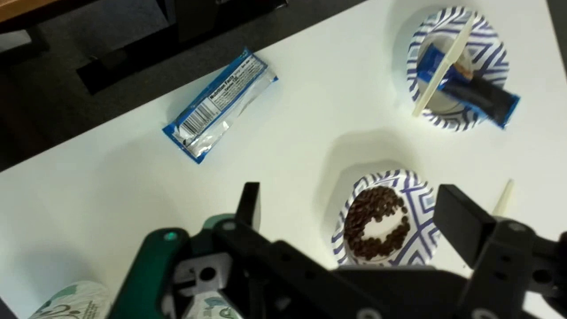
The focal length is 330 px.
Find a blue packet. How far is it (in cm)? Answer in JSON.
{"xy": [221, 104], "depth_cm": 31.9}
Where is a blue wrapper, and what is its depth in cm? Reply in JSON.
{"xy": [480, 95], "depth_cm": 40.3}
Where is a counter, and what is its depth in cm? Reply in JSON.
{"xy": [301, 124], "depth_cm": 37.9}
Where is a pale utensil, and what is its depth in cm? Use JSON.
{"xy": [447, 62], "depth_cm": 39.0}
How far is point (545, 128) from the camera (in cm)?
49.9
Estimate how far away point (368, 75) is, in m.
0.40
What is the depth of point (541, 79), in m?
0.48
